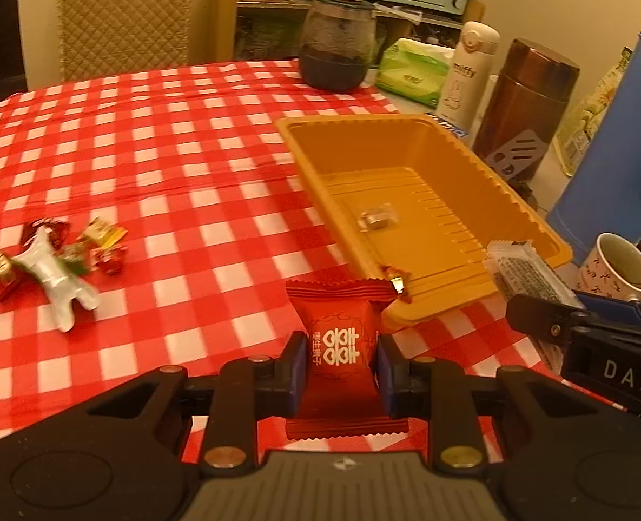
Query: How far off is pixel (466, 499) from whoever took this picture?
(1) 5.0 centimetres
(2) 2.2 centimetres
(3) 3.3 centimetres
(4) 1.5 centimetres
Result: 1
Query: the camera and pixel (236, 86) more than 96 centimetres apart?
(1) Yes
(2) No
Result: 2
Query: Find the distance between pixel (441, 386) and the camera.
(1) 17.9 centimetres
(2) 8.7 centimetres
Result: 2
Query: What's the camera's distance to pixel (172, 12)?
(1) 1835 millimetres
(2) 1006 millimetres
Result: 2
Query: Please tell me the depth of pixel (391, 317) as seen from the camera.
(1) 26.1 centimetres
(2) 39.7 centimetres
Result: 1
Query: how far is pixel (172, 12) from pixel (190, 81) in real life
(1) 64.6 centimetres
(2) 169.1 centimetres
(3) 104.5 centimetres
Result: 1
